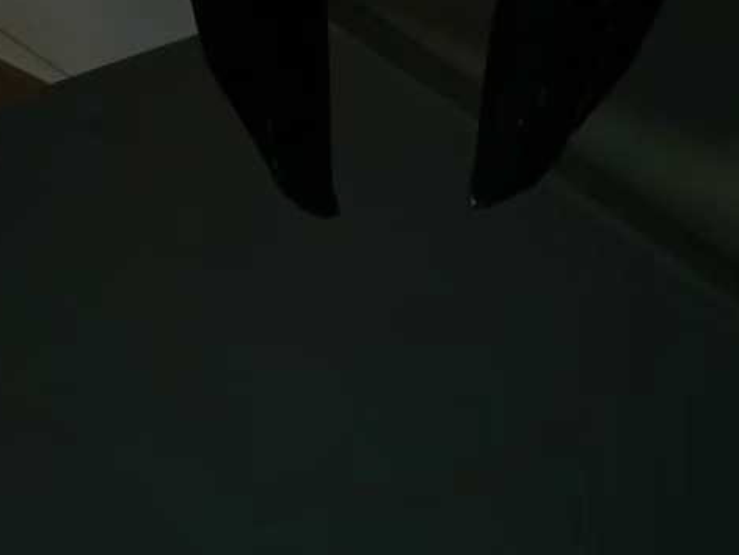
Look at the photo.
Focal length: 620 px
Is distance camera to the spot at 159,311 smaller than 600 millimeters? yes
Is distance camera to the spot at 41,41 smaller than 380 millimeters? no
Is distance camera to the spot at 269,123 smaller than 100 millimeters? yes
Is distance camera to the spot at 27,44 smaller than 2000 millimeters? yes
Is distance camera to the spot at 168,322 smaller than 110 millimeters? no
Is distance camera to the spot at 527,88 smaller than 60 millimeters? no
